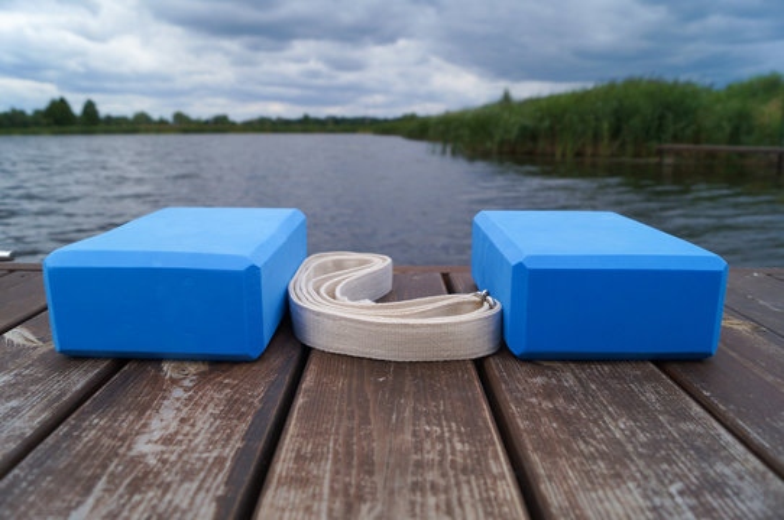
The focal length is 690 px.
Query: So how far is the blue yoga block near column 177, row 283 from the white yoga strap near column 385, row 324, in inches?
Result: Estimated: 6.2 in.
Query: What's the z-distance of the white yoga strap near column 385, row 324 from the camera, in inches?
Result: 20.7 in or so.
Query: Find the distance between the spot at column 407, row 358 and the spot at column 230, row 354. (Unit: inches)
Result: Somewhere around 5.3 in.
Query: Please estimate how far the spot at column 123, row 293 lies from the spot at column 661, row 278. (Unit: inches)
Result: It's about 15.8 in.
